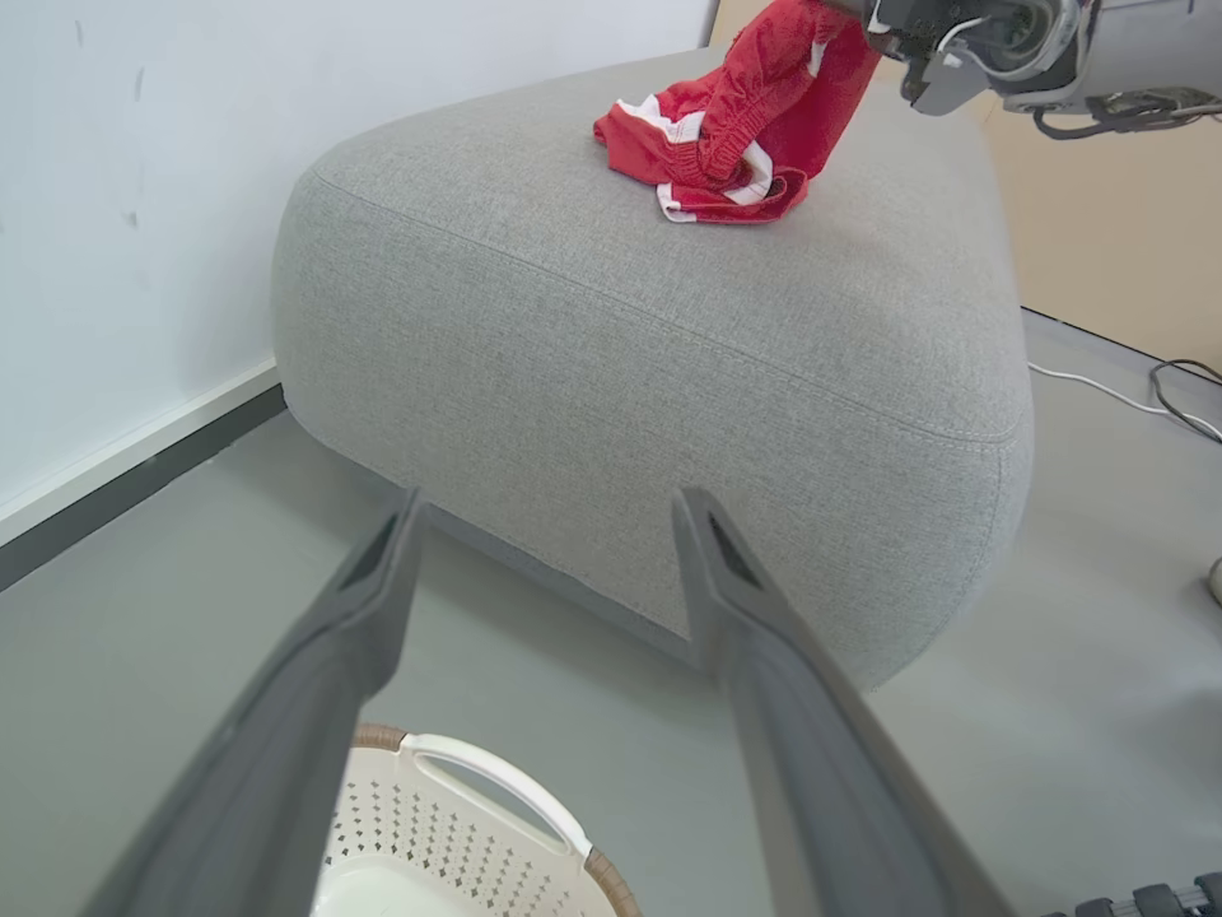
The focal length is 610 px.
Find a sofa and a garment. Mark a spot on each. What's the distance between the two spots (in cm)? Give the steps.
Sofa: at (646, 331), depth ≈ 36.1 cm
Garment: at (733, 129), depth ≈ 36.8 cm
Offset in the image plane ≈ 14.0 cm
Depth offset = 36.8 - 36.1 = 0.7 cm
Distance = √(offset in the image plane² + depth offset²) = √(14.0² + 0.7²) = 14.0 cm
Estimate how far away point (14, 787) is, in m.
0.393
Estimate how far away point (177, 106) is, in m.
0.453
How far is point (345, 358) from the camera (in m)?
0.451
